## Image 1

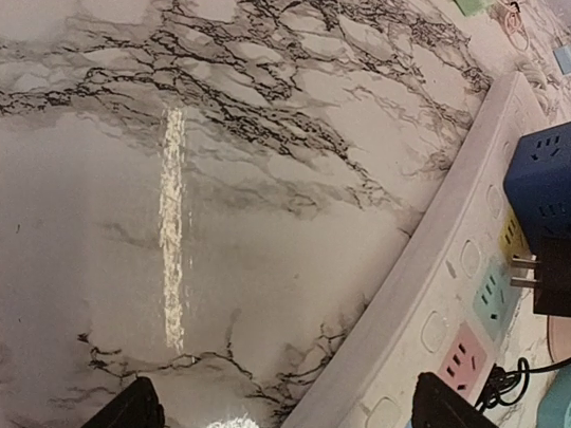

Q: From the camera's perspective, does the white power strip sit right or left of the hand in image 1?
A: right
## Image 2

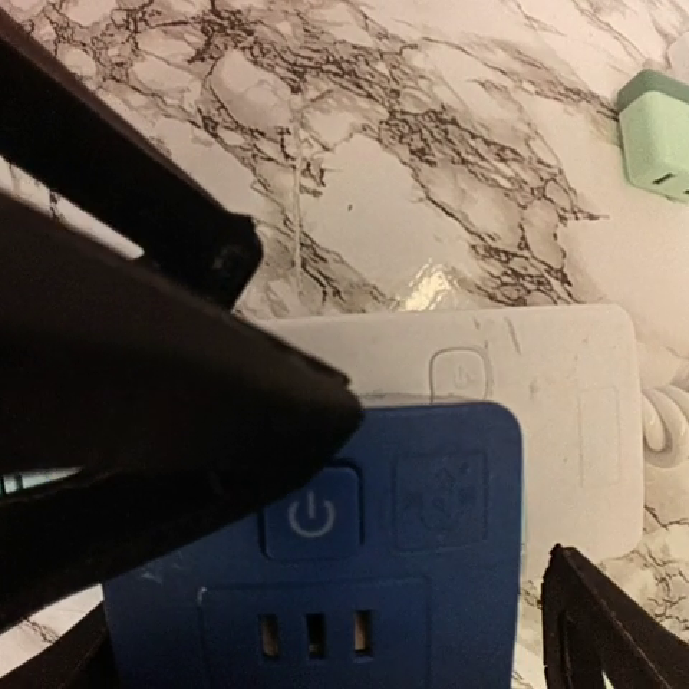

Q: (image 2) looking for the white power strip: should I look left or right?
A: right
